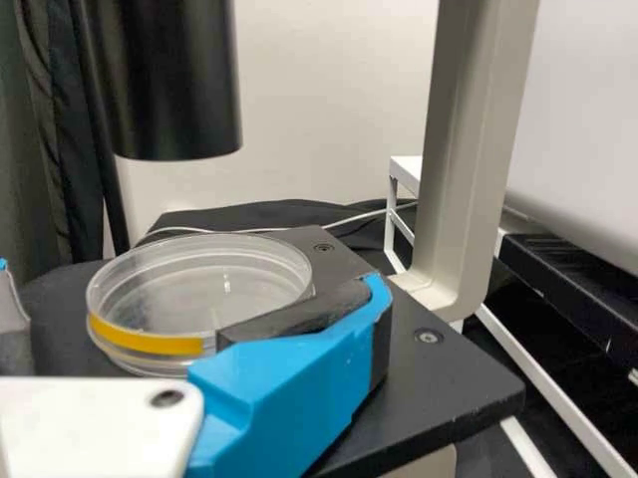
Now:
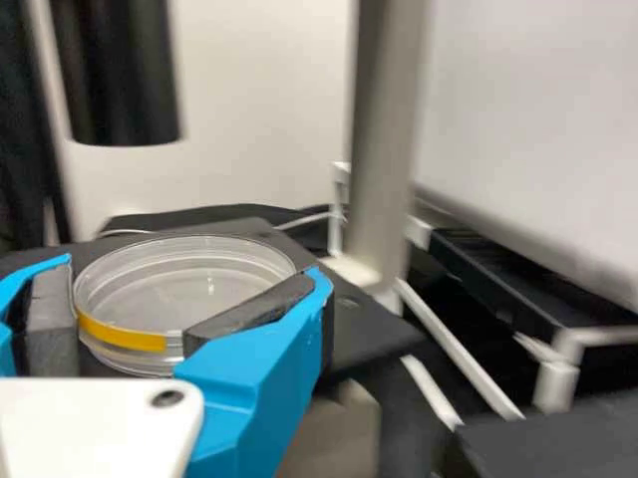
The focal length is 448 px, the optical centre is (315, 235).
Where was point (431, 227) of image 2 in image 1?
[505, 232]
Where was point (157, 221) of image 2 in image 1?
[204, 218]
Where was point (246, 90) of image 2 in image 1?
[297, 83]
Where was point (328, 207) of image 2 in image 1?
[385, 204]
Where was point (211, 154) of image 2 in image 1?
[262, 151]
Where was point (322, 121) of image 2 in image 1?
[375, 114]
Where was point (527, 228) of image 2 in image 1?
[634, 241]
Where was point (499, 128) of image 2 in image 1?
[598, 123]
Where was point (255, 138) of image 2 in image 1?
[306, 133]
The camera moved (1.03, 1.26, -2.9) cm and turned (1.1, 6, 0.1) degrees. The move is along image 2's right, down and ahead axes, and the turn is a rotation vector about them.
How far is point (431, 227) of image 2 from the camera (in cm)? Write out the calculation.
In image 1: (505, 232)
Lens distortion: small
With the camera's turn undone = (505, 232) rotated by (-1.1, -6, -0.1) degrees = (452, 240)
Shift in x = 452 - 431 = 21 px
Pixels from centre = 452 - 315 = 137 px
Depth = (focal length * move right - pixels from centre * move ahead) / shift = (448 * 1.03 - 137 * (-2.9)) / 21 = (461.44 - (-397.3)) / 21 = 858.74 / 21 = 40.9 cm
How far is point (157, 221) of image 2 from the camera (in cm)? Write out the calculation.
In image 1: (204, 218)
Lens distortion: small
With the camera's turn undone = (204, 218) rotated by (-1.1, -6, -0.1) degrees = (153, 226)
Shift in y = 226 - 221 = 5 px, too small to triangulate
Estimated depth: about 86.1 cm
